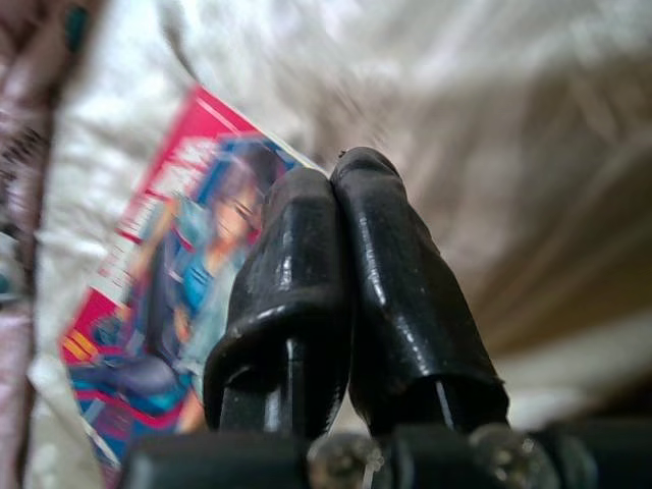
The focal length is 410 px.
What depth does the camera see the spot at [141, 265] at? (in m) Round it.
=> 0.25 m
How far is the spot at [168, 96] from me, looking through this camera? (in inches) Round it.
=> 13 in
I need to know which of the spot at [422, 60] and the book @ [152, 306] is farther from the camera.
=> the book @ [152, 306]
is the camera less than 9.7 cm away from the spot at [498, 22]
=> no
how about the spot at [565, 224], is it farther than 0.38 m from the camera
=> no
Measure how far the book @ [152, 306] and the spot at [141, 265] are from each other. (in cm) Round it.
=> 3 cm
